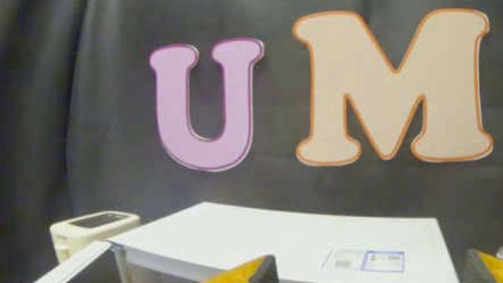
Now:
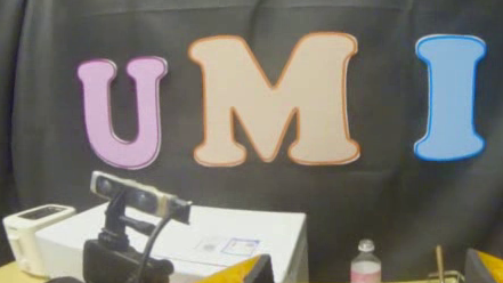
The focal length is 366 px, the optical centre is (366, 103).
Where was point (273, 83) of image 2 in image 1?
[395, 66]
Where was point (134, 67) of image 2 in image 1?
[221, 51]
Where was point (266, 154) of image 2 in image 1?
[385, 150]
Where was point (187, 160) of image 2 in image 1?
[285, 158]
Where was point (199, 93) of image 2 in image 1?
[304, 77]
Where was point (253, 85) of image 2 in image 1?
[372, 67]
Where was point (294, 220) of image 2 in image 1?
[428, 227]
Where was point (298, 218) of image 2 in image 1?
[430, 224]
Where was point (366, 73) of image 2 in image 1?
[496, 56]
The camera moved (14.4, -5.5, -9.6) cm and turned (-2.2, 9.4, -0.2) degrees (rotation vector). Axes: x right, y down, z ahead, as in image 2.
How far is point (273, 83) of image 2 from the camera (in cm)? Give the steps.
Same point in image 1: (395, 66)
Lens distortion: too large to triangulate
Estimated depth ≈ 77.7 cm
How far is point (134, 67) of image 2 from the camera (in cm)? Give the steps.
Same point in image 1: (221, 51)
Lens distortion: too large to triangulate
Estimated depth ≈ 74.8 cm
